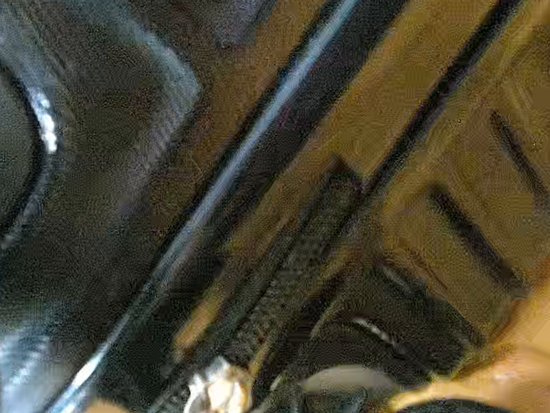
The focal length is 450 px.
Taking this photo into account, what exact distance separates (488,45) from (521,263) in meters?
0.06

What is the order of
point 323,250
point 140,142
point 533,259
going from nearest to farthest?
point 140,142, point 323,250, point 533,259

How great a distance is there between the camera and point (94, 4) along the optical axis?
0.06m

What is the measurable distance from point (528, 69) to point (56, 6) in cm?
9.9

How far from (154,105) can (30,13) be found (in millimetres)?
21

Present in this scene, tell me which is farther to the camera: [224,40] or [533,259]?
[533,259]

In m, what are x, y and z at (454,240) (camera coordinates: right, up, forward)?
(0.042, -0.008, 0.120)

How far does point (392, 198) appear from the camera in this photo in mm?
102

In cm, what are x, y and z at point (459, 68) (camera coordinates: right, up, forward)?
(3.5, 2.5, 10.0)

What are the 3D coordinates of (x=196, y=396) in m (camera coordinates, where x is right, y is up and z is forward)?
(-0.017, -0.038, 0.090)

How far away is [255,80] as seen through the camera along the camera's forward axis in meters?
0.08

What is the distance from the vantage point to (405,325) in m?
0.12

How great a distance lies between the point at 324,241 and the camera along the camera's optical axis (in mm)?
94

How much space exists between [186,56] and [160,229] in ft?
0.09

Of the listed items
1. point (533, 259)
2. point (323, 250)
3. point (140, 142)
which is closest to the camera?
point (140, 142)

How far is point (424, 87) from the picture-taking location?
9.7cm

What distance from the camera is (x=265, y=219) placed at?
8.7cm

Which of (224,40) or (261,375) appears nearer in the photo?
(224,40)

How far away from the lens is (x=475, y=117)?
0.11 m

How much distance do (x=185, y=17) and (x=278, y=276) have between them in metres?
0.05

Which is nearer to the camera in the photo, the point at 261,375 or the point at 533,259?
the point at 261,375

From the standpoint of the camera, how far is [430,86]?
0.323 feet

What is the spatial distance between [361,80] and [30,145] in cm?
5.8
